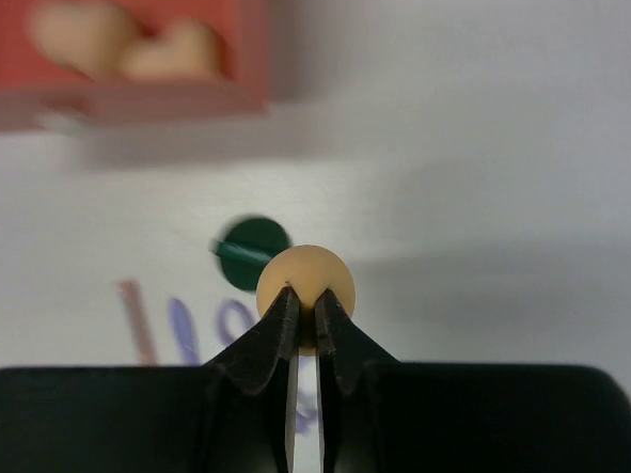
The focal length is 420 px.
Prompt: Say whether pixel (499,250) is located less than 20 cm from the camera that shot this.
[A] Yes
[B] No
Response: B

Prompt: Say whether pixel (416,36) is located less than 10 cm from the camera that shot this.
[A] No
[B] Yes
Response: A

Prompt: Say whether pixel (488,312) is located less than 50 cm from the camera that shot this.
[A] Yes
[B] No
Response: A

Prompt: Say whether pixel (294,37) is located less than 60 cm from the camera that shot this.
[A] No
[B] Yes
Response: B

